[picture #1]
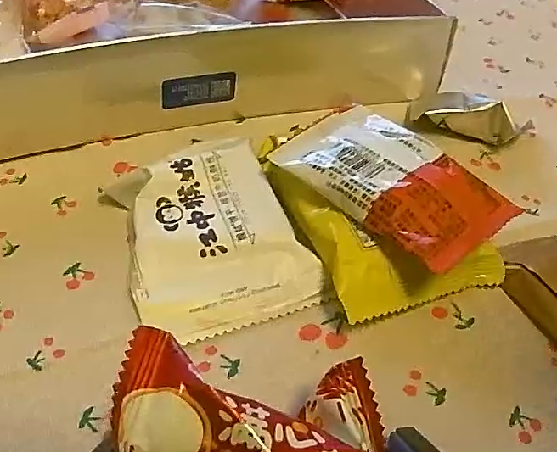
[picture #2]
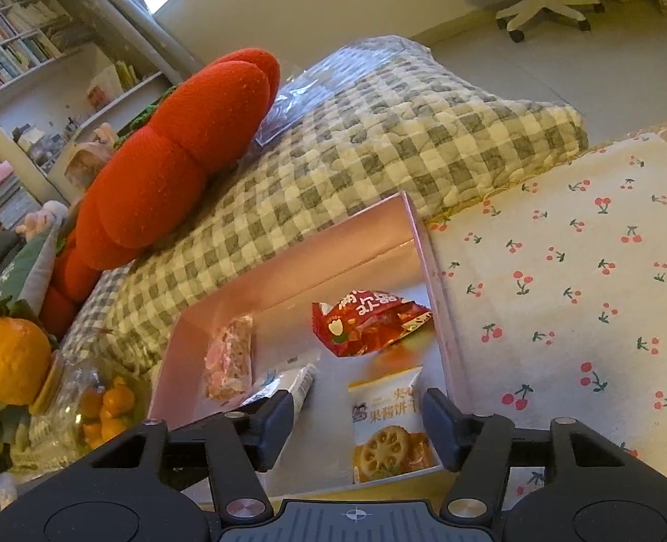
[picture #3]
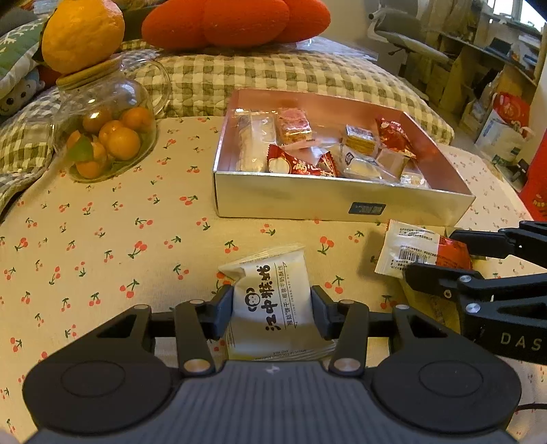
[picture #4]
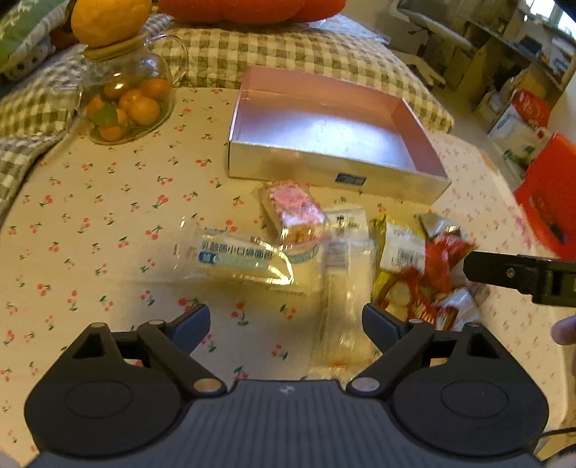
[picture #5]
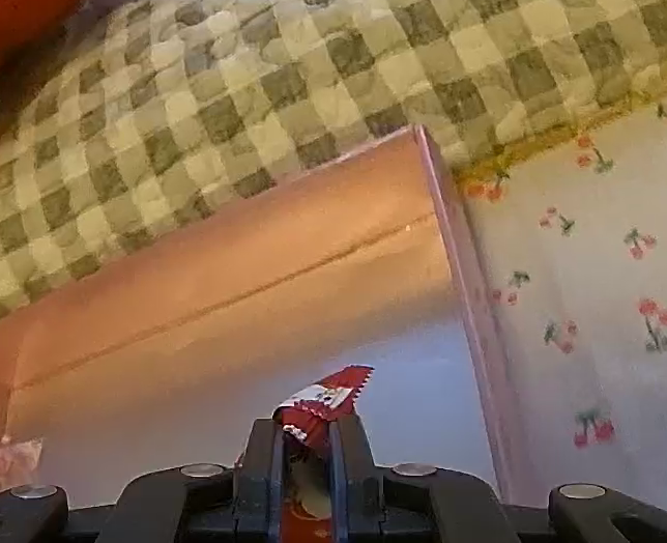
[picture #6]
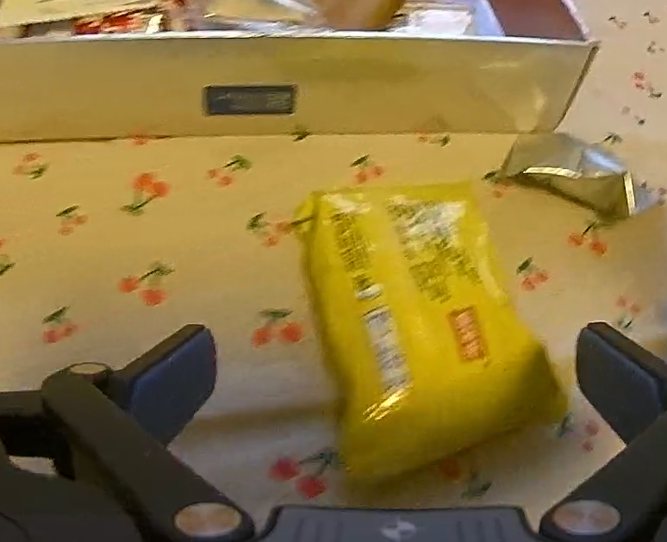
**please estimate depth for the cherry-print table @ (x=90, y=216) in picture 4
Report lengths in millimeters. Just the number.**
193

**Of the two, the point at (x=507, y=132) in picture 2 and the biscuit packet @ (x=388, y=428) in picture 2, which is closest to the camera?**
biscuit packet @ (x=388, y=428) in picture 2

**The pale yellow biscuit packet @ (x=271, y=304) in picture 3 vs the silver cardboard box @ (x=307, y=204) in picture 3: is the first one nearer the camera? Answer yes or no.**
Yes

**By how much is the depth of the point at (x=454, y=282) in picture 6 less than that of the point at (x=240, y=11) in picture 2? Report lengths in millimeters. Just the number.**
1488

